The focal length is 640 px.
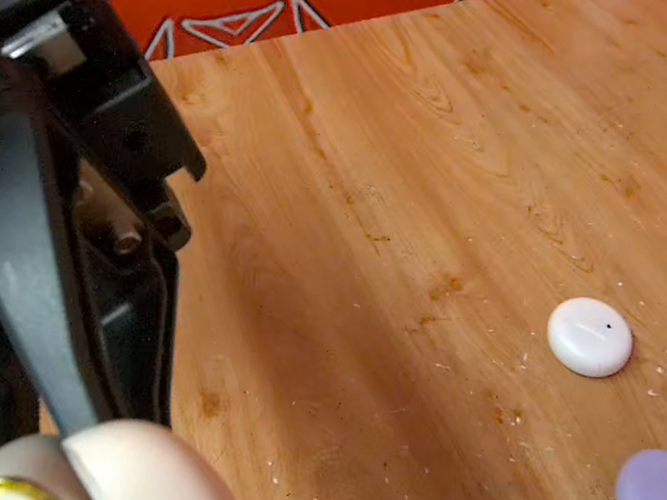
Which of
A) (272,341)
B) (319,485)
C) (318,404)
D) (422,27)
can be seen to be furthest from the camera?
(422,27)

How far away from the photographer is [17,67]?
120 mm

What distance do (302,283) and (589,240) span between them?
0.691ft

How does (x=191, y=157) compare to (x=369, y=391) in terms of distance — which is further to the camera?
(x=369, y=391)

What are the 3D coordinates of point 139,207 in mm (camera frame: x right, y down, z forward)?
(-46, -10, 152)

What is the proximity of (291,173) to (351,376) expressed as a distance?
17.8 centimetres

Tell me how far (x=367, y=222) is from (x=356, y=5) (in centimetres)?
33.8

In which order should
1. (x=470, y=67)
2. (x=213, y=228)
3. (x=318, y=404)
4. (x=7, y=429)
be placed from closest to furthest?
(x=7, y=429) → (x=318, y=404) → (x=213, y=228) → (x=470, y=67)

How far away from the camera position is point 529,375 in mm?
389

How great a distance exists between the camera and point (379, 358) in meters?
0.395

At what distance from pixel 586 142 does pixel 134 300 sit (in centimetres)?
47.1

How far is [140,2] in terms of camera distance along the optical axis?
62.0 cm

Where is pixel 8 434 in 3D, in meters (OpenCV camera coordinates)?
(-0.074, 0.039, 0.148)

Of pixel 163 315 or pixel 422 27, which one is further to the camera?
pixel 422 27

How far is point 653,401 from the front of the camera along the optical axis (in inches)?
14.91

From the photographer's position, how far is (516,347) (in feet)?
1.319

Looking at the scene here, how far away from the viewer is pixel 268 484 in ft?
1.130

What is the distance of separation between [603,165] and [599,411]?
21.8cm

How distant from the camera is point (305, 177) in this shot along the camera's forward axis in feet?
1.639

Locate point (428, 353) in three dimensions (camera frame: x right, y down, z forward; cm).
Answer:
(5.9, 6.0, 39.9)

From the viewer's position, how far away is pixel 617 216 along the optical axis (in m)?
0.478

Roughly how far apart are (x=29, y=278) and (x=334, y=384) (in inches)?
11.30
